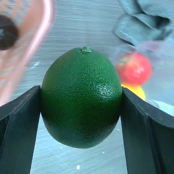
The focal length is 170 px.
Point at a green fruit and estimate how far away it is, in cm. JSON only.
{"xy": [81, 98], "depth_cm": 10.9}
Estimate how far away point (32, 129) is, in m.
0.119
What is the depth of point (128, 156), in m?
0.112
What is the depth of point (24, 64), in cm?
21.6
